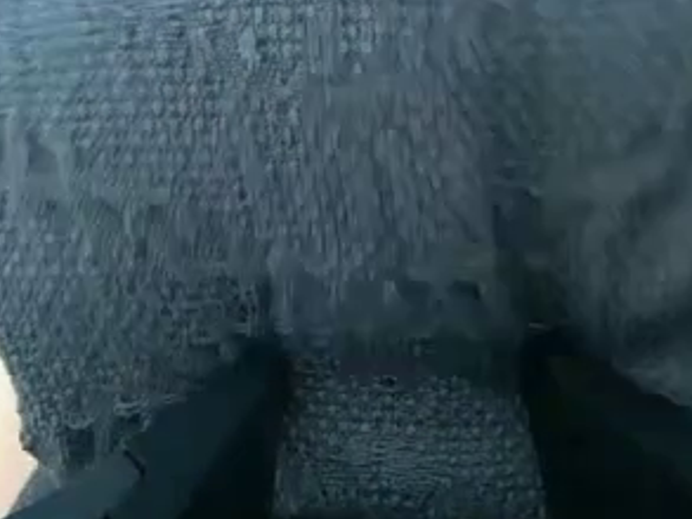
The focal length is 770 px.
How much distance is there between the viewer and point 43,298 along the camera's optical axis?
0.11 meters

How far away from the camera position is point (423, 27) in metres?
0.10

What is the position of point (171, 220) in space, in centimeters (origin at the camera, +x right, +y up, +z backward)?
(-2.5, 0.5, -10.8)

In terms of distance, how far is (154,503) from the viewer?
0.205 feet

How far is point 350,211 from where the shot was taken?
105mm

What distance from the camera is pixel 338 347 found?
110mm

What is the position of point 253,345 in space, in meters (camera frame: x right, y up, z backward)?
(-0.013, -0.012, -0.105)

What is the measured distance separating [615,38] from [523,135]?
0.02 metres

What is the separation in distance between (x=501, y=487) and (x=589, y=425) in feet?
0.07

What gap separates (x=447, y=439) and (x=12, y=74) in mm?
80

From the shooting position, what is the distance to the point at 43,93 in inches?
4.20

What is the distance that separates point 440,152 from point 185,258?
0.04 metres

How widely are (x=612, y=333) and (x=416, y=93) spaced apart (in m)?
0.04

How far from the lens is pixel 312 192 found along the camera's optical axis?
10.6cm

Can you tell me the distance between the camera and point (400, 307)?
10.7 cm

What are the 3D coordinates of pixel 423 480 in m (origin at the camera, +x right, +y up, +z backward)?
(0.011, -0.032, -0.109)

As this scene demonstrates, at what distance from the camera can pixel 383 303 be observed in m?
0.11

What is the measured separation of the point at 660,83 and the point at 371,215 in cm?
4.2
